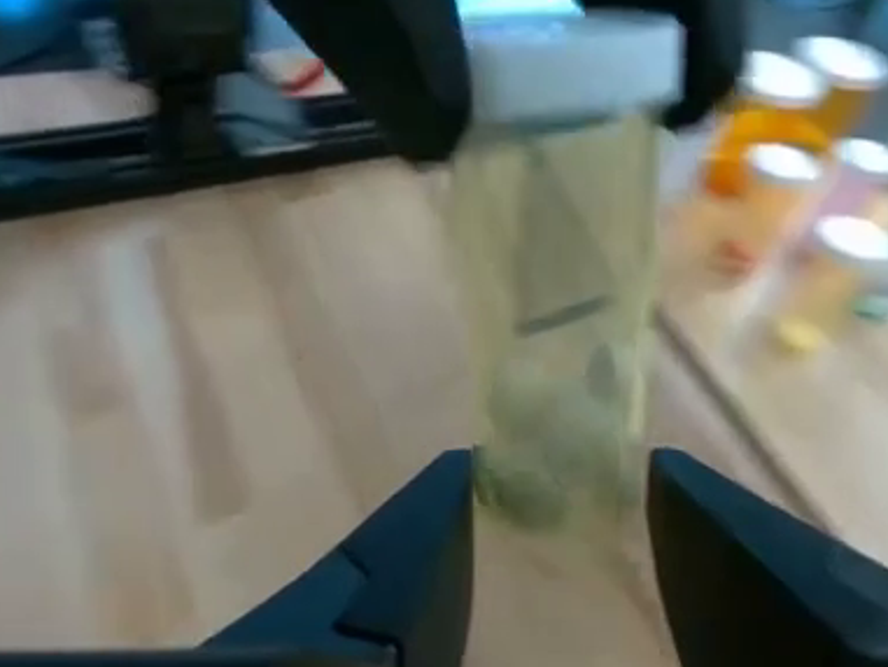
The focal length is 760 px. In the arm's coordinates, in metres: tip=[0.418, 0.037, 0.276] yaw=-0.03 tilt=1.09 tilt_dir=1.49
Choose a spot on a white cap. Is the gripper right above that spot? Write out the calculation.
White cap: pixel (560, 66)
Going straight down, the gripper lands at: (580, 488)
Gap right in the picture: about -0.012 m
Gap up in the picture: about 0.006 m
Picture right, in the arm's axes = (cos(yaw), sin(yaw)) = (cos(-0.03), sin(-0.03)) = (1.000, -0.030)
Picture up, in the arm's axes = (-sin(yaw), cos(yaw)) = (0.030, 1.000)
Move = gap right * picture right + gap up * picture up = -0.012 * (1.000, -0.030) + 0.006 * (0.030, 1.000) = (-0.012, 0.006) m
Target = tip + move = (0.418, 0.037) + (-0.012, 0.006) = (0.406, 0.043) m
Distance to move = sqrt((-0.012)^2 + 0.006^2) = 0.013 m
Lined up (within 0.02 m)? 0.013 < 0.02, so yes
